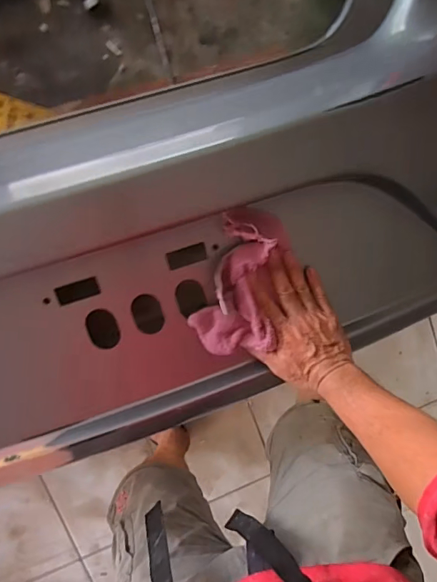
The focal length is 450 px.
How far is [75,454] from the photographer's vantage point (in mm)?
565

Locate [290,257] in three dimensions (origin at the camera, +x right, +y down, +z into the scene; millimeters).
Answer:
(94, -40, 583)

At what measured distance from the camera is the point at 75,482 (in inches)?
47.67

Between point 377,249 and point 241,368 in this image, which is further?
point 377,249

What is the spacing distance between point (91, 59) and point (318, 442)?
24.70 inches

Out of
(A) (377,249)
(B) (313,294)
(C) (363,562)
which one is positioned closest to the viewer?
(C) (363,562)

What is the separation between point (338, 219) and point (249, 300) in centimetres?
46.5

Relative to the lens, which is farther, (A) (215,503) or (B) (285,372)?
(A) (215,503)

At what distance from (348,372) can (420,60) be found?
17.15 inches

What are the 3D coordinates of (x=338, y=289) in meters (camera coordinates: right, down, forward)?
(0.255, 0.000, 0.957)

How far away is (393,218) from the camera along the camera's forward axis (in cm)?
88.1

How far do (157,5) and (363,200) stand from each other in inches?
19.88

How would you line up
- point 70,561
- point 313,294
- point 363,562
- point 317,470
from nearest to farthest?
point 363,562 → point 313,294 → point 317,470 → point 70,561

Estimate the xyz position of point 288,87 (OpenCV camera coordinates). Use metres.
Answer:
(0.100, -0.283, 0.658)

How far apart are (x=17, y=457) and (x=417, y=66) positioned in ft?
2.393

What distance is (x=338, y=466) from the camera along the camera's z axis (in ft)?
2.078

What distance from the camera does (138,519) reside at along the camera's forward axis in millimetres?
671

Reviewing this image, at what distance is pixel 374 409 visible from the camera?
45.9 cm

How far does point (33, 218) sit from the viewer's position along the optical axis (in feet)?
1.719

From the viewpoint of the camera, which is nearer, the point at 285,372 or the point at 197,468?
the point at 285,372

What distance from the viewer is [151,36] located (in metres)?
0.616

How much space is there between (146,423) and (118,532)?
0.219m

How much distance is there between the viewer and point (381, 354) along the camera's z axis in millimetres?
1265
